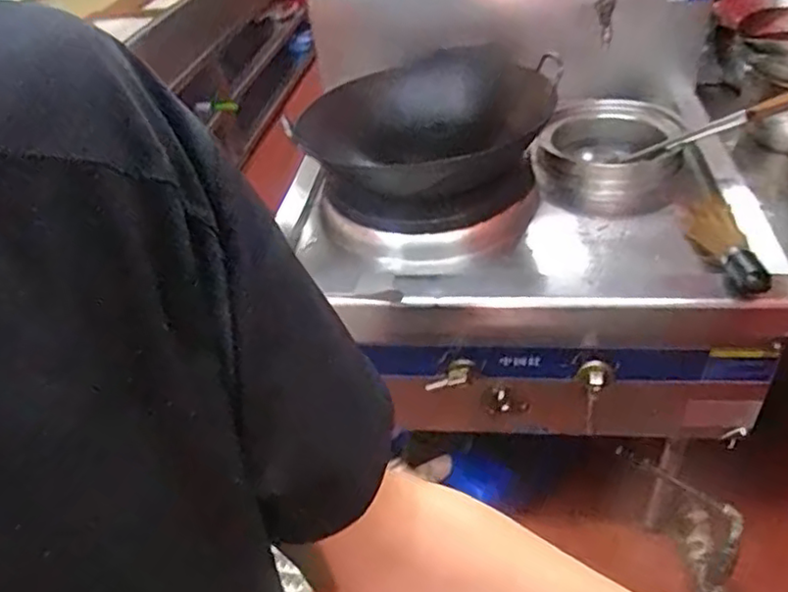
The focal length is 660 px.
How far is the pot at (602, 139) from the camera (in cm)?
135.0
